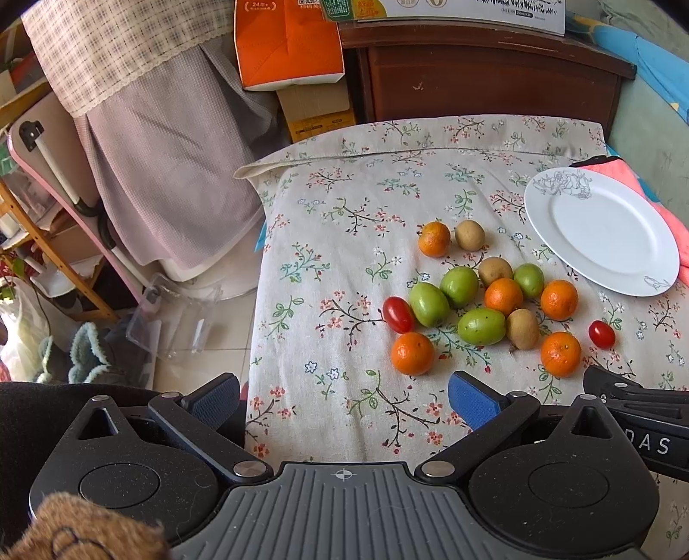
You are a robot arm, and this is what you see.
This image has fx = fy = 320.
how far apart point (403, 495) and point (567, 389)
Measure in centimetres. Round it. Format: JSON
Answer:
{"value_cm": 20}
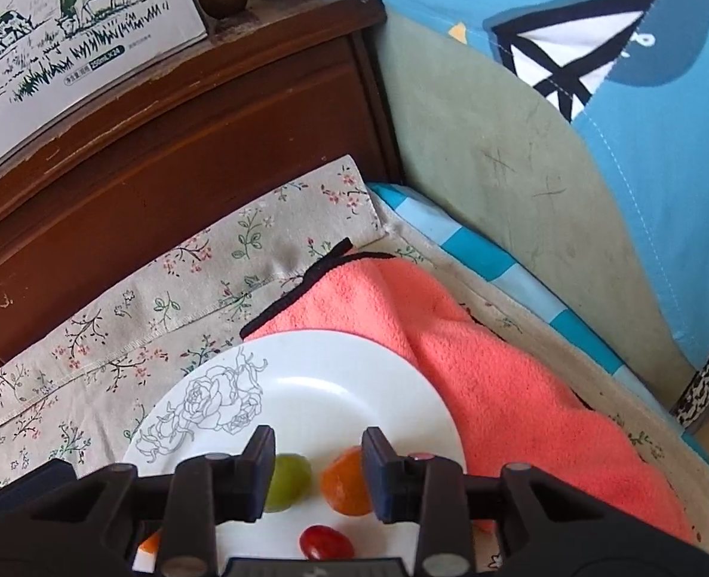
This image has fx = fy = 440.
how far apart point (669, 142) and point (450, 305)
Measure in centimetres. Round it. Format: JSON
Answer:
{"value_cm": 17}
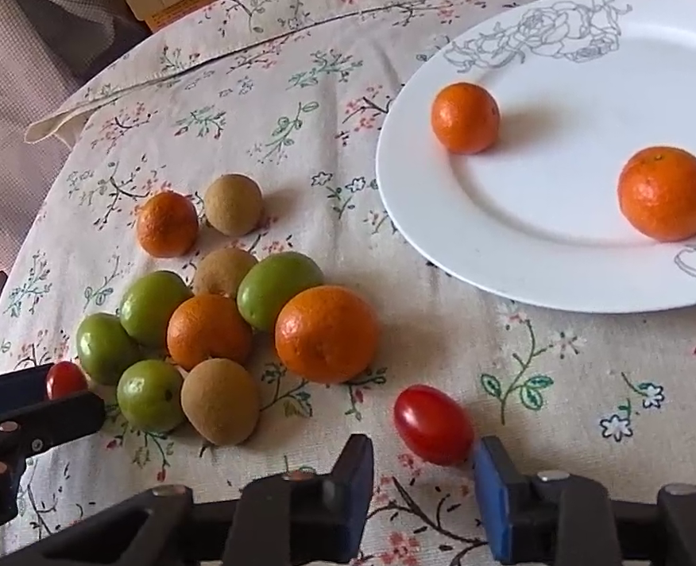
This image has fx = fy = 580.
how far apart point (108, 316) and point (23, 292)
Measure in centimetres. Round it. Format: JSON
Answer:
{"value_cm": 13}
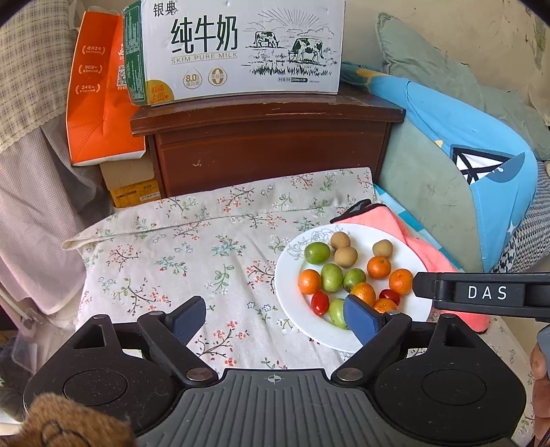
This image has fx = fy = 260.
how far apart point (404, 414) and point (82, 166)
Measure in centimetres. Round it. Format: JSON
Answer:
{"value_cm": 59}
